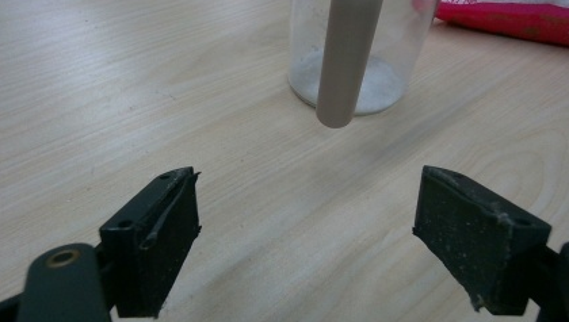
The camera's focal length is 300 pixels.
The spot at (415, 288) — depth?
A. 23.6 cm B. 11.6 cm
B
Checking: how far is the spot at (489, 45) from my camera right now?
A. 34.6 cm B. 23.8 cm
B
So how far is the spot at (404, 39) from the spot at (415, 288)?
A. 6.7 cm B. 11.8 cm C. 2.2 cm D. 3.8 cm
B
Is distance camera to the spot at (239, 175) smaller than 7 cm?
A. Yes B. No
B
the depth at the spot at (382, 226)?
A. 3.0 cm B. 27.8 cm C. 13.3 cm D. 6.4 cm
C
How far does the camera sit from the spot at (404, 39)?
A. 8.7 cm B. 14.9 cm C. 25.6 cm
B
